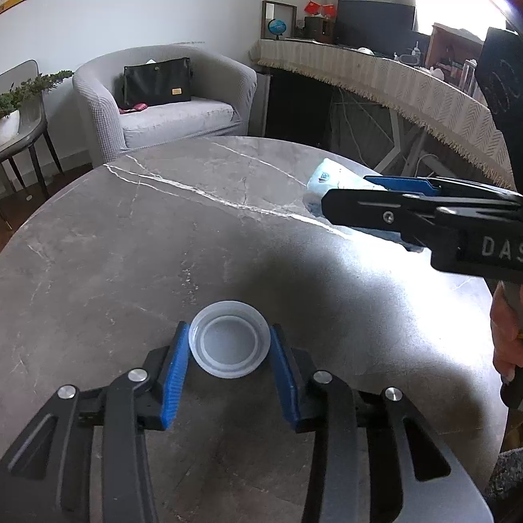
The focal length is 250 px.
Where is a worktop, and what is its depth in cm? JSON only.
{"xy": [134, 250], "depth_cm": 16.3}
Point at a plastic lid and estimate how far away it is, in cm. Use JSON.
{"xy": [229, 344], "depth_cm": 11.7}
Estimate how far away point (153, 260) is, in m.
0.158
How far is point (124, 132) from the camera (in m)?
0.704
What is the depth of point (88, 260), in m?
0.156
